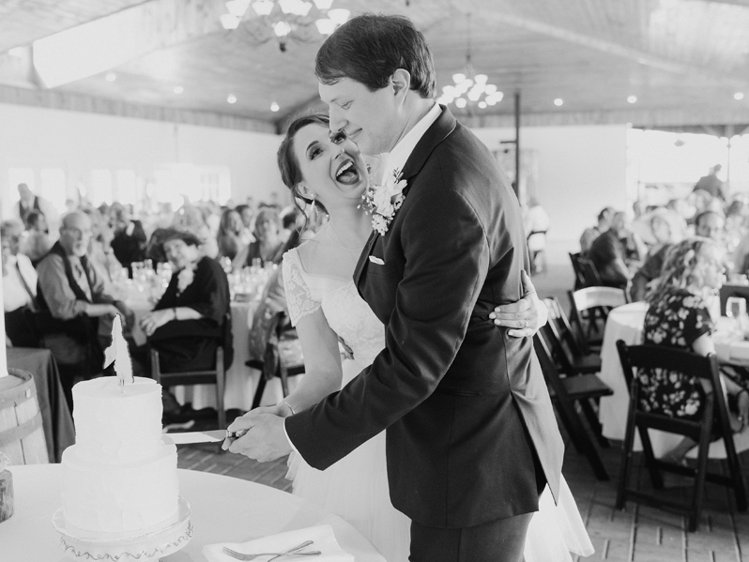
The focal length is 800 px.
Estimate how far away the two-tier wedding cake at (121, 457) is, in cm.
115.2
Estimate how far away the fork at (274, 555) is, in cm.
130.7
